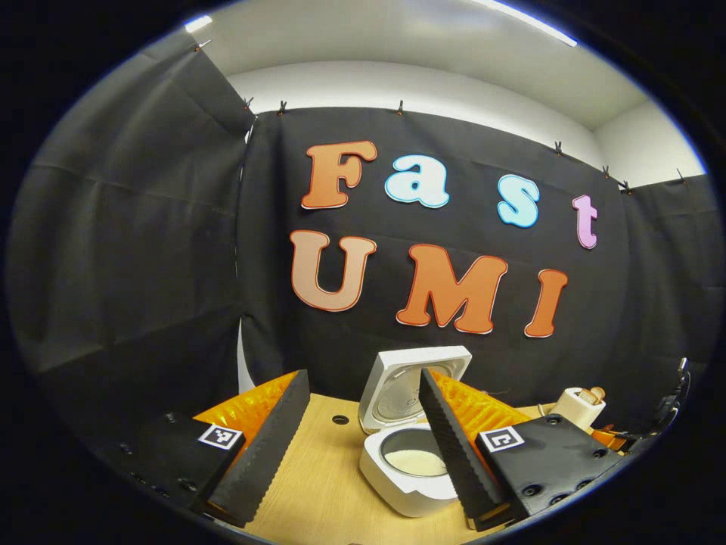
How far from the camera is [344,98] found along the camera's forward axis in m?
0.800

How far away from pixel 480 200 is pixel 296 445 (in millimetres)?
1052

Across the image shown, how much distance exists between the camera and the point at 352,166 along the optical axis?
2.645 feet

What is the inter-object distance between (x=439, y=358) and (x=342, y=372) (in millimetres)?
560

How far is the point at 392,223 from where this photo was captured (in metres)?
0.796

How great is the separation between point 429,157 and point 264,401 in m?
0.919

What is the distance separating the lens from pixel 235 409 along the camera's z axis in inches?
3.40

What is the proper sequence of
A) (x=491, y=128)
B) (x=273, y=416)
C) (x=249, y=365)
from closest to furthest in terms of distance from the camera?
(x=273, y=416), (x=491, y=128), (x=249, y=365)

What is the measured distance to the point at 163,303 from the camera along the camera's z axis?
1.551ft

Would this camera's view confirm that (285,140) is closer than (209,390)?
No

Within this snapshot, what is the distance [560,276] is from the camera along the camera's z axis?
0.715 meters

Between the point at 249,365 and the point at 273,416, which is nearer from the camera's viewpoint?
the point at 273,416

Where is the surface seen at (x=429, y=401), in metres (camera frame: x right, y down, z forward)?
(0.038, 0.084, 0.117)

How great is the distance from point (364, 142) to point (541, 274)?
0.873m

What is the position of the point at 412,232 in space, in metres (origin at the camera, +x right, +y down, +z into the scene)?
(0.166, -0.154, 0.788)

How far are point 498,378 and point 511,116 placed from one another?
1.286 meters

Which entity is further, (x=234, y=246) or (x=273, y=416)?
(x=234, y=246)

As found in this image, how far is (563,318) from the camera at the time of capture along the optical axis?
71.8 cm

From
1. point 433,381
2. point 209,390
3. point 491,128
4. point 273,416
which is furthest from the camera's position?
point 491,128

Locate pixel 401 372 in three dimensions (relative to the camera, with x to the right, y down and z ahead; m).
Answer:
(0.071, 0.206, 0.400)

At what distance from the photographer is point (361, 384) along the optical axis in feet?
2.791

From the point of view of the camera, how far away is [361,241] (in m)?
0.810

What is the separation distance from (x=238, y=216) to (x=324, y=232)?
1.222 ft
